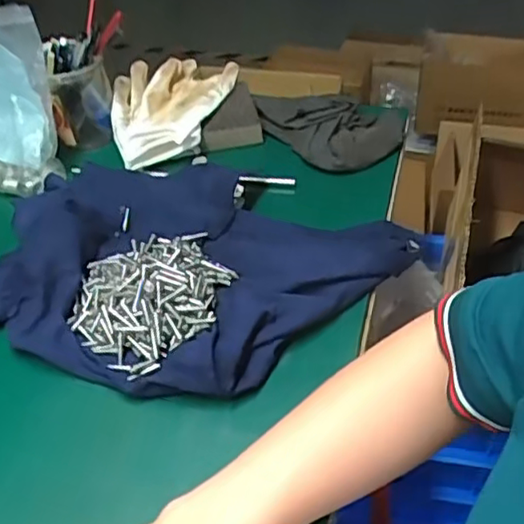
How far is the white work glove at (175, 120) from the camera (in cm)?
69.6
